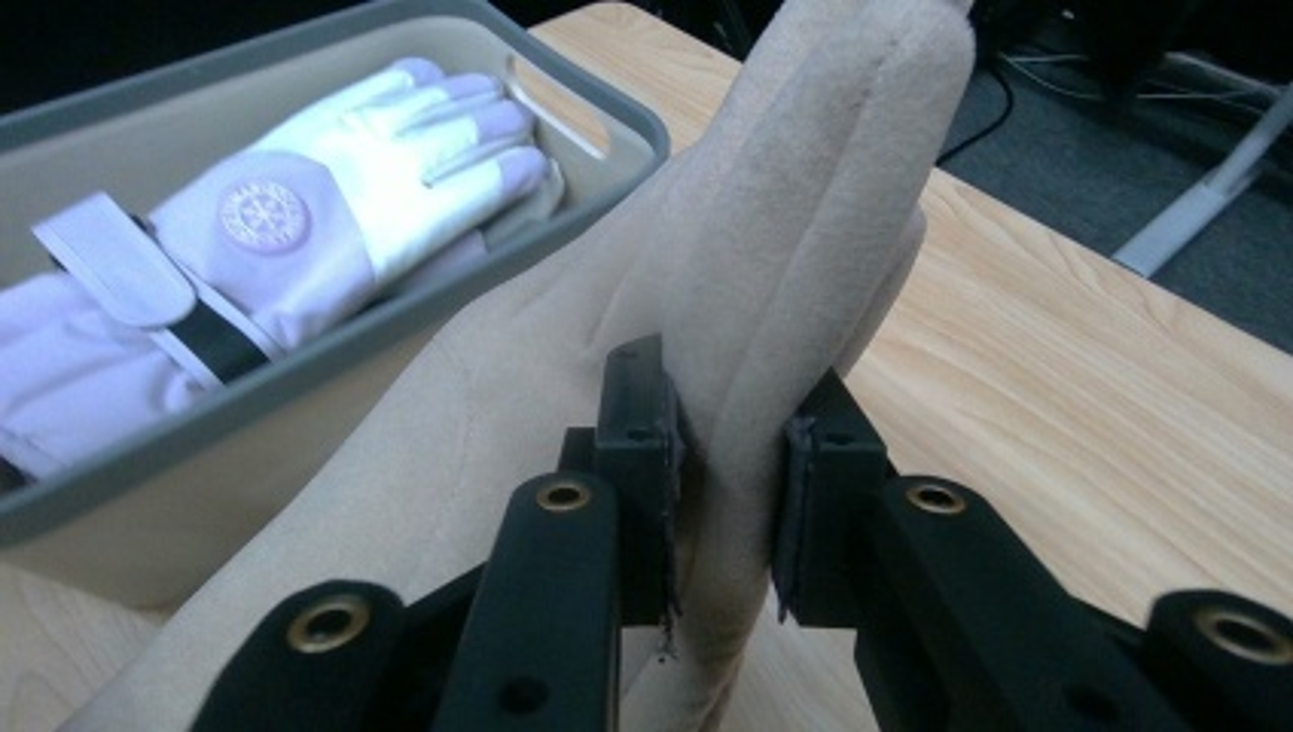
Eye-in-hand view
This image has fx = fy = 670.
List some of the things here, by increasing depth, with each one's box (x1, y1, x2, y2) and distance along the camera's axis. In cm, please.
gray plastic bin: [0, 0, 668, 607]; 19.7 cm
white lavender glove: [0, 58, 552, 479]; 25.0 cm

